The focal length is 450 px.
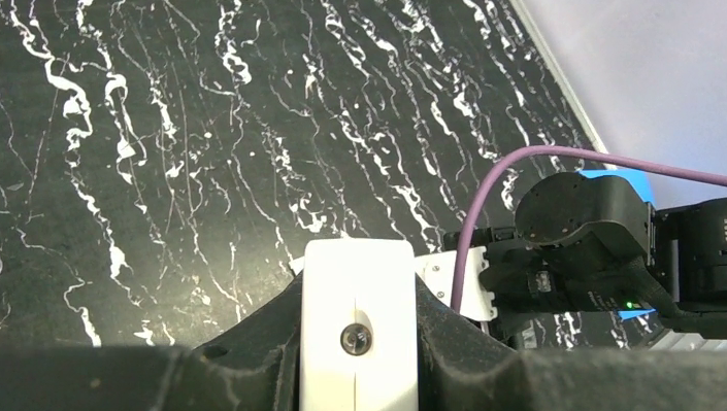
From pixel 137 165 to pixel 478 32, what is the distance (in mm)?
561

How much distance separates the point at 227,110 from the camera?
49.1 centimetres

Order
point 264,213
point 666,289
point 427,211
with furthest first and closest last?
point 427,211, point 264,213, point 666,289

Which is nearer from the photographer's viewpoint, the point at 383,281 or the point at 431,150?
the point at 383,281

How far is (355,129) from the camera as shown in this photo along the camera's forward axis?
0.553m

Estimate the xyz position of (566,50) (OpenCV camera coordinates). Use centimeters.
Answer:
(37.6, -28.6, 82.0)

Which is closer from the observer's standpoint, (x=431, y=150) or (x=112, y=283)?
(x=112, y=283)

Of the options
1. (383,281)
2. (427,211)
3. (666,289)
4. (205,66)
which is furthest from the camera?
(427,211)

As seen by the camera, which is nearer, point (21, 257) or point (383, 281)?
point (383, 281)

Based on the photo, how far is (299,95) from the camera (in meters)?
0.538

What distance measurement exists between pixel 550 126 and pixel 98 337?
673 mm

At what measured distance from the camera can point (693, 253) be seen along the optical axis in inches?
10.85

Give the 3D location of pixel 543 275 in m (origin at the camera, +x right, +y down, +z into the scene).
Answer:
(0.142, 0.055, 0.347)

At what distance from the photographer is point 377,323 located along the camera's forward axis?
0.083 m

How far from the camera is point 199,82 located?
19.26 inches

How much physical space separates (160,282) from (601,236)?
358mm

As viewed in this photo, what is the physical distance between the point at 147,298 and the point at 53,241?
9.1 cm

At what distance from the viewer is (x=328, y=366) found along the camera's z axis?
3.19 inches

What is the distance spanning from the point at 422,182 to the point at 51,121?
1.304ft

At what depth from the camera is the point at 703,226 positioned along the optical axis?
0.909ft

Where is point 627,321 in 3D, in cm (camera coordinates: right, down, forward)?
(38.1, 16.8, 62.9)

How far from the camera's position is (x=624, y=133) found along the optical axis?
77.2cm

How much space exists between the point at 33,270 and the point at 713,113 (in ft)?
2.842
